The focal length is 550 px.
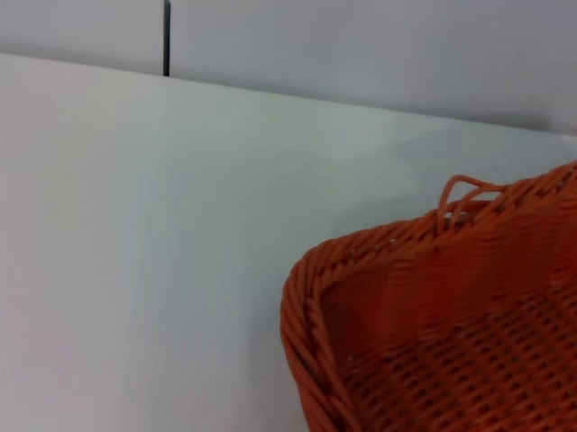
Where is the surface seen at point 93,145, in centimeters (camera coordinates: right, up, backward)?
(-10.7, 4.1, -31.3)

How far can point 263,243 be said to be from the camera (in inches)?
11.81

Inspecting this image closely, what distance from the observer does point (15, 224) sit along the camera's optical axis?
10.83 inches

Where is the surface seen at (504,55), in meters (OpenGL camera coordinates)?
(0.142, 0.105, -0.355)

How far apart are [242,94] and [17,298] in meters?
0.186

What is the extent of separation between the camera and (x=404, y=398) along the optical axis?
0.841 feet

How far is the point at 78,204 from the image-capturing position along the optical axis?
28.9 cm

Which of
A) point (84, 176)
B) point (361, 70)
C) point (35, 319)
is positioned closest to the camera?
point (35, 319)

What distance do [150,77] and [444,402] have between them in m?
0.256

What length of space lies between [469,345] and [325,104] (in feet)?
0.597

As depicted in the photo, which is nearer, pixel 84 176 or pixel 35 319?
pixel 35 319

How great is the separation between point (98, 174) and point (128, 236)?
0.142ft

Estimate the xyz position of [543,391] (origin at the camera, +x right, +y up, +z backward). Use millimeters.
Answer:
(128, -86, -273)

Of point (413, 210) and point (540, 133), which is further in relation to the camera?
point (540, 133)

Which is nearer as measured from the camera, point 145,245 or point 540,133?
point 145,245

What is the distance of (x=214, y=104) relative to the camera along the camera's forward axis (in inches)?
13.80

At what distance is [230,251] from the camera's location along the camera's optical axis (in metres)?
0.292

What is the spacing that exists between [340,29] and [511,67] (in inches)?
4.69

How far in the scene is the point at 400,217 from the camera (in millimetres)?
332

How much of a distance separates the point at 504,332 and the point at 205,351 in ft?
0.504

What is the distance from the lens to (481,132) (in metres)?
0.390

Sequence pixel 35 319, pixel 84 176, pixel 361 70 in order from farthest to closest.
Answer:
pixel 361 70 → pixel 84 176 → pixel 35 319

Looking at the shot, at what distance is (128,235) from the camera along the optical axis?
0.935 ft
